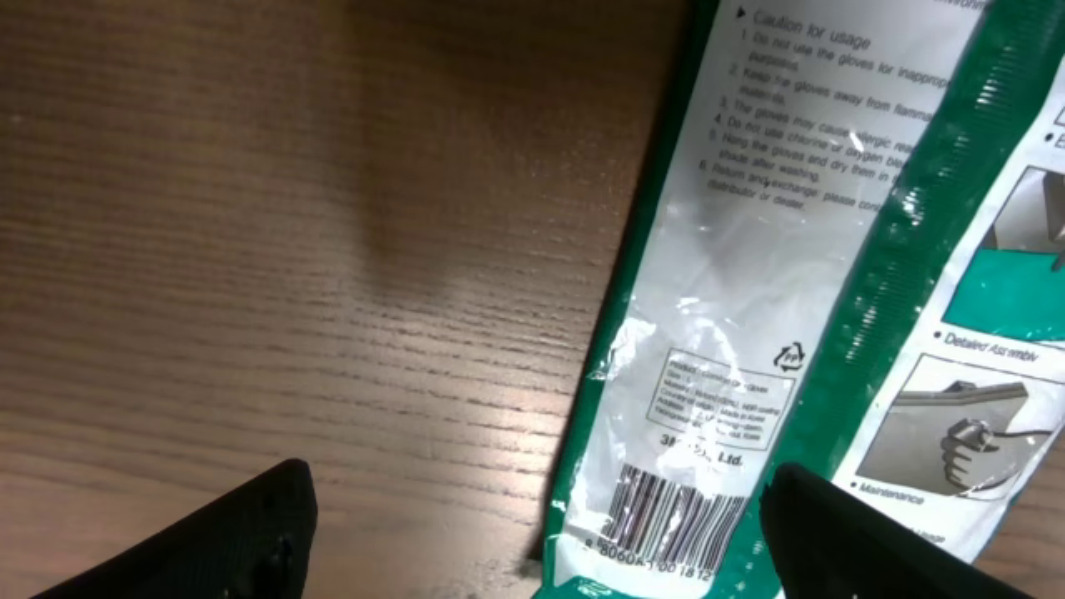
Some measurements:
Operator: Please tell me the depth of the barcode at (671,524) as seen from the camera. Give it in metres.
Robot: Approx. 0.158 m
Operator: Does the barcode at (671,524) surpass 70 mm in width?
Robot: No
